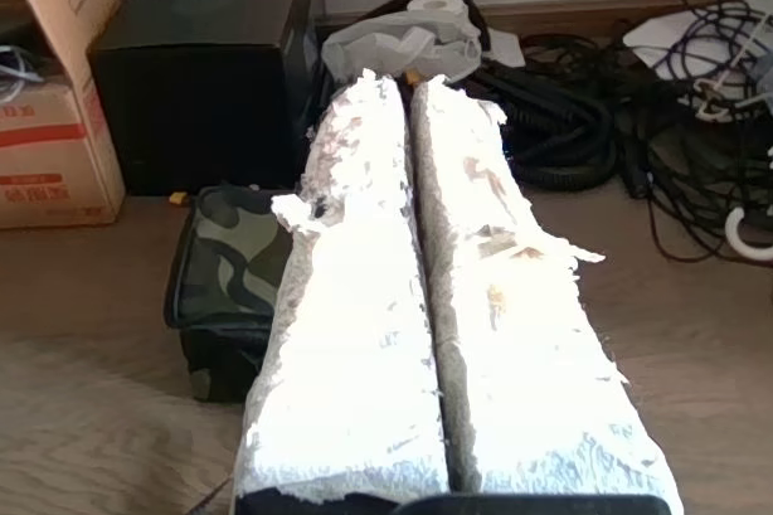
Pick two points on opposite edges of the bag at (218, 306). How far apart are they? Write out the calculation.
Physical span ≈ 23.7 cm
Endpoints: (195, 398), (249, 187)
Span in pixels = √((249 - 195)² + (398 - 187)²) = 218 px
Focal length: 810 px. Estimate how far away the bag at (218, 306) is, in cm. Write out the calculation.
Depth = focal length × physical span / span in pixels = 810 × 23.7 / 218 = 88.1 cm
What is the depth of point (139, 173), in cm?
116.6
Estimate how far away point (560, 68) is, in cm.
133.7
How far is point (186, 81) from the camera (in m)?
1.052
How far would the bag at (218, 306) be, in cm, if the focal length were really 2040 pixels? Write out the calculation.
Depth = focal length × physical span / span in pixels = 2040 × 23.7 / 218 = 221.8 cm
